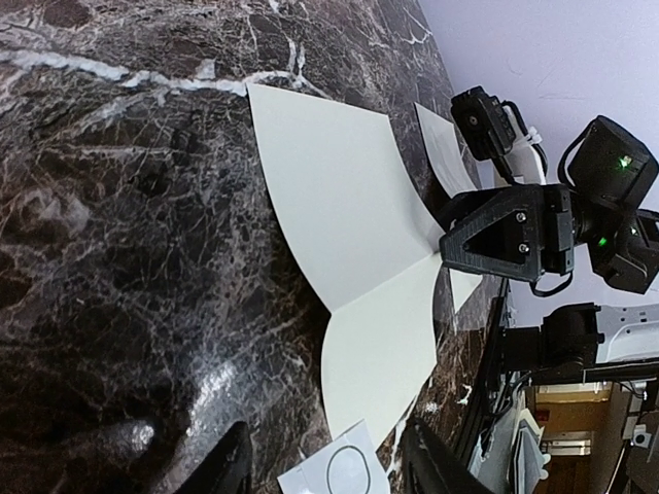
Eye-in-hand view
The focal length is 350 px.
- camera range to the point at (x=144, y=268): 10 cm
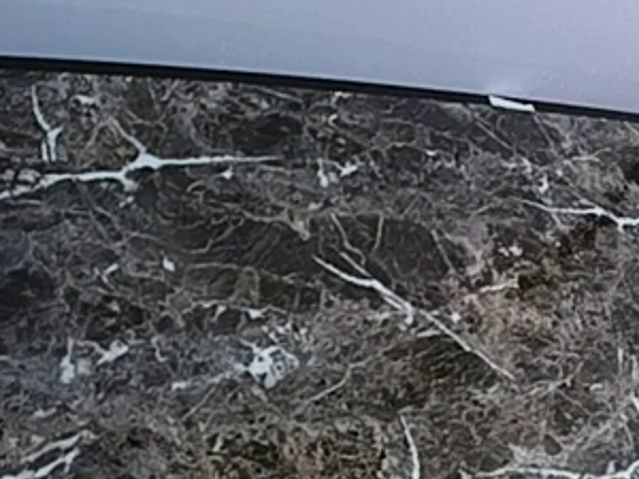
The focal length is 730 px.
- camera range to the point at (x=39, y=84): 49 cm
